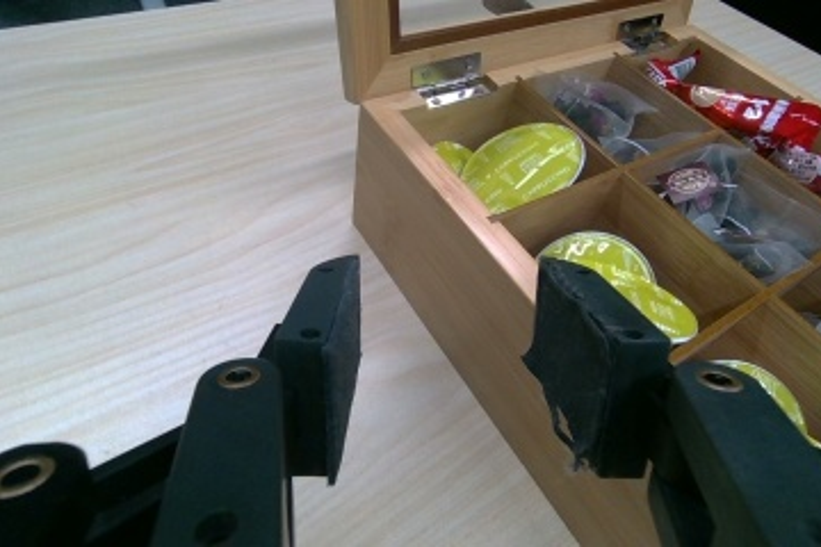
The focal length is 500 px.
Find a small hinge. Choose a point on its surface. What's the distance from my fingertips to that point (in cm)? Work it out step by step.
Where the fingertips would meet: at (450, 306), depth ≈ 11.4 cm
Small hinge: at (450, 80), depth ≈ 22.6 cm
Ahead = object depth - fingertip depth = 22.6 - 11.4 = 11.2 cm
Right of the fingertips ≈ 1.0 cm
Down from the fingertips ≈ -9.6 cm
Total distance = √(ahead² + right² + down²) = √(11.2² + 1.0² + (-9.6)²) = 14.8 cm
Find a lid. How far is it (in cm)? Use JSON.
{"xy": [386, 46], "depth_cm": 20.3}
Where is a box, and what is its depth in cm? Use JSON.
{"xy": [457, 251], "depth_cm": 18.2}
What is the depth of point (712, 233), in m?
0.192
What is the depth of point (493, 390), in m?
0.195
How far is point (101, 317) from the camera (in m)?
0.214
